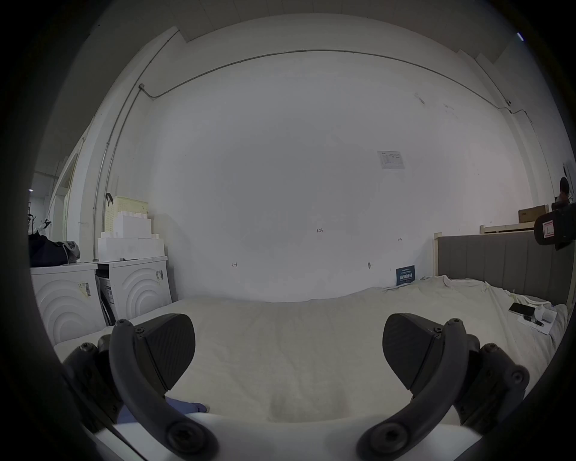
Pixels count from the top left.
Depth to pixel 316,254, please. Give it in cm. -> The camera is 115.7 centimetres from pixel 316,254.
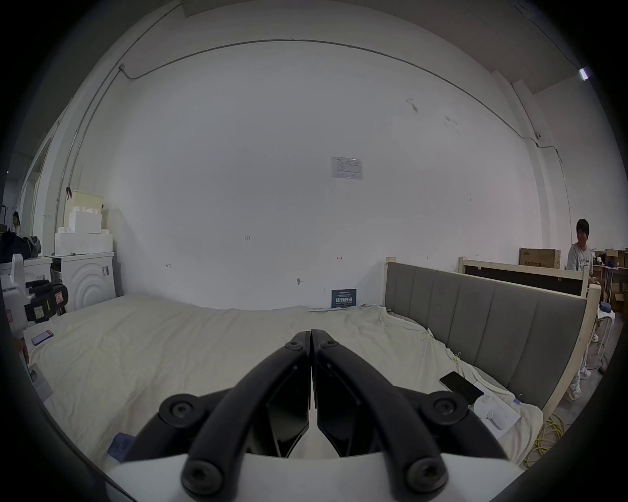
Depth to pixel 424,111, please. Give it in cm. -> The camera is 128.2 centimetres from pixel 424,111.
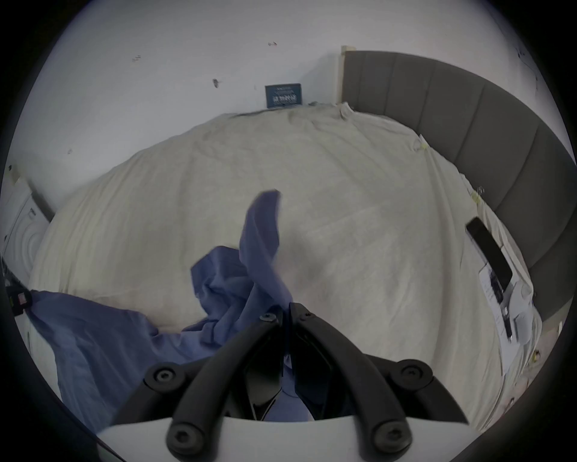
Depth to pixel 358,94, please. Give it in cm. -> The camera is 51.2 centimetres from pixel 358,94.
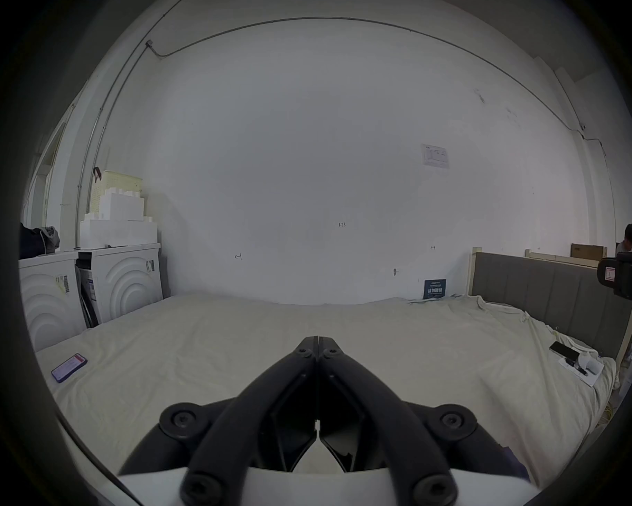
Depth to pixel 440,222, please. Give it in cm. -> The camera is 112.3 centimetres from pixel 440,222.
